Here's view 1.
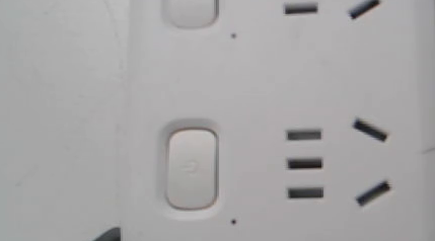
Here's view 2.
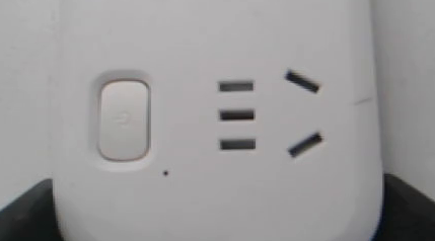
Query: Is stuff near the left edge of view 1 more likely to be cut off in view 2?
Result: Yes
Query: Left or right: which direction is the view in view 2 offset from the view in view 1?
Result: Right
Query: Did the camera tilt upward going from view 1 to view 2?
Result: No
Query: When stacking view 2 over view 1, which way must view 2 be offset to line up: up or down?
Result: Down
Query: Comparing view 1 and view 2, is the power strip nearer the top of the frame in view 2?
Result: Yes
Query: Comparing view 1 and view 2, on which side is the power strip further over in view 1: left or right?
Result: Right
